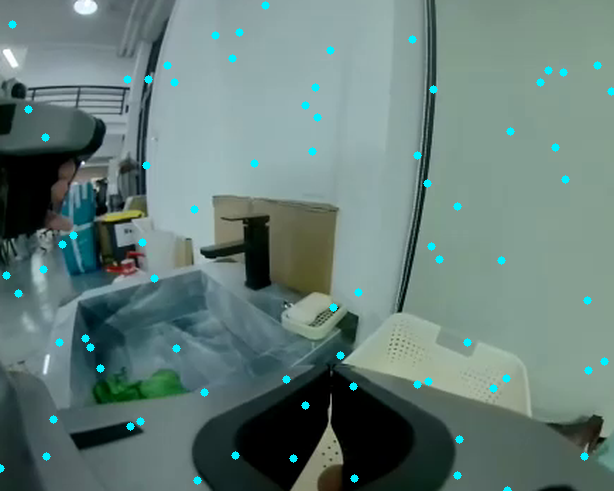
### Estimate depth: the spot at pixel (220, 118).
It's about 77.9 cm away.

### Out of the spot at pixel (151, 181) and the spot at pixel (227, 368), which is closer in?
The spot at pixel (227, 368) is nearer.

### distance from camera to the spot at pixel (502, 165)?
Depth: 35.4 cm.

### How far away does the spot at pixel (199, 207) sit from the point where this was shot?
About 99.4 cm.

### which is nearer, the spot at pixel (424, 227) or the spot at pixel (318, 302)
It looks like the spot at pixel (318, 302) is nearer.

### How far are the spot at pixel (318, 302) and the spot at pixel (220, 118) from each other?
Roughly 81.8 cm in a straight line.

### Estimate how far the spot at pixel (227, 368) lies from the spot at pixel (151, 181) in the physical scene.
Just about 204.9 cm.

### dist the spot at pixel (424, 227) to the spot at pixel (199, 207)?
About 97.2 cm, straight-line.

